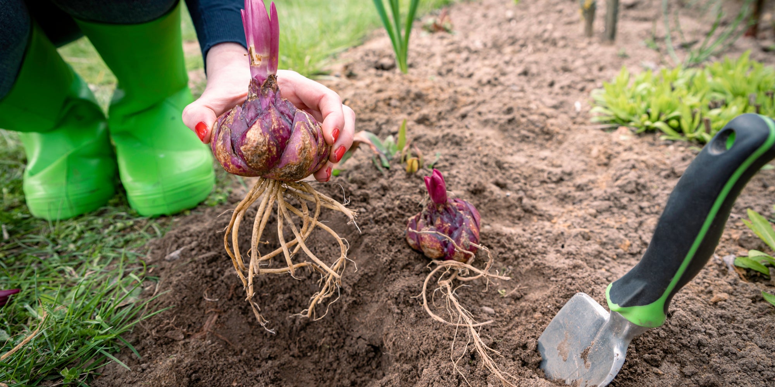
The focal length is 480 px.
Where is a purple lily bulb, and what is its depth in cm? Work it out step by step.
Pixel: (444, 223)
Edge pixels: (433, 169), (452, 258)
Span in pixels = √((452 − 433)² + (258 − 169)²) = 91 px
Physical span ≈ 8.5 cm
Distance from the camera = focal length × physical span / span in pixels = 480 × 8.5 / 91 = 44.8 cm
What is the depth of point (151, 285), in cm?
47.3
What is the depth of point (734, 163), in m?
0.265
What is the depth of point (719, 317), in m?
0.416
